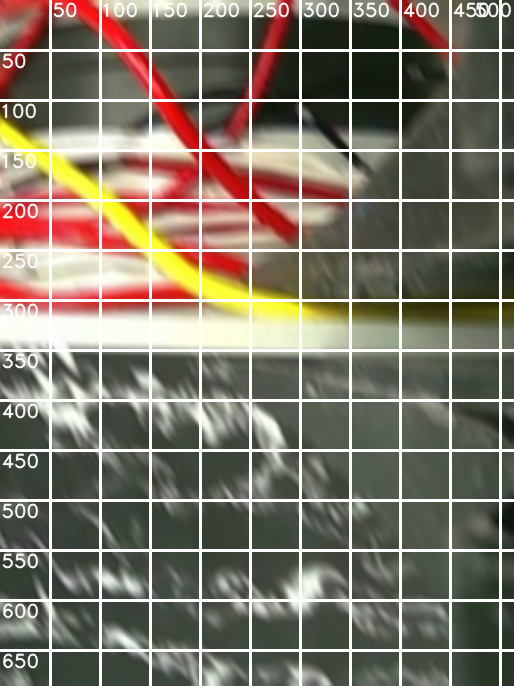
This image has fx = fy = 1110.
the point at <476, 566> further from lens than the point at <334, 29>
nope
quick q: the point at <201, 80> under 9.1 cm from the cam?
nope
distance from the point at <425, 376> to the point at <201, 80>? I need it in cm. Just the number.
8.2
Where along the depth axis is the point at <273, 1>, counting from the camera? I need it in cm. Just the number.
15.8
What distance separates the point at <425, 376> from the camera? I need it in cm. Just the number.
9.0
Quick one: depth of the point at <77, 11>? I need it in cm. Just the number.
15.5
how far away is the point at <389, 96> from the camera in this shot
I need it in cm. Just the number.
16.8
